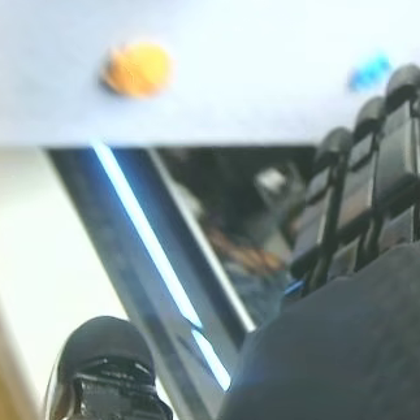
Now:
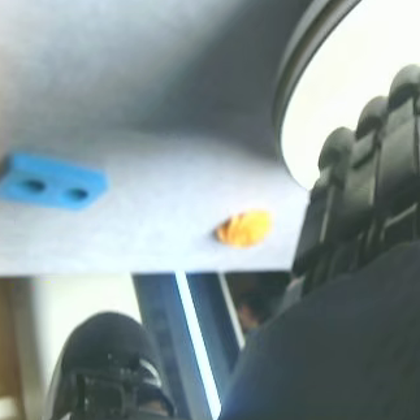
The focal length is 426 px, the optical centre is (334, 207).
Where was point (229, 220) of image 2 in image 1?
[112, 57]
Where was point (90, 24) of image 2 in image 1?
out of view
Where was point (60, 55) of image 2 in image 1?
out of view
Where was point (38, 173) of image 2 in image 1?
out of view
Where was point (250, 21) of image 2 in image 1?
out of view
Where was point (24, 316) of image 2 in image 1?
out of view
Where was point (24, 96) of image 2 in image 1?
out of view
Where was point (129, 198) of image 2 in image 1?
out of view
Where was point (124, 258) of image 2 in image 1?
out of view
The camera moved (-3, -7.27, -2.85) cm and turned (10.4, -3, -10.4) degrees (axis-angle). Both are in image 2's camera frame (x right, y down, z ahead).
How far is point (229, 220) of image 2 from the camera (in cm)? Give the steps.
Same point in image 1: (112, 57)
Lens distortion: small
Corrected for the turn = (112, 57) rotated by (-10.4, 3, 10.4) degrees = (172, 109)
Disparity in y = 109 − 220 = -111 px
Pixels from centre = 109 − 207 = -98 px
Depth = (focal length × move down − pixels from centre × move ahead) ÷ disparity = (426 × (-7.27) − (-98) × (-2.85)) ÷ (-111) = (-3097.02 − 279.3) ÷ (-111) = -3376.32 ÷ (-111) = 30.4 cm
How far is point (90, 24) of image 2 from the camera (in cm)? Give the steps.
Same point in image 1: out of view, so can't triangulate
Estimated depth ≈ 14.3 cm
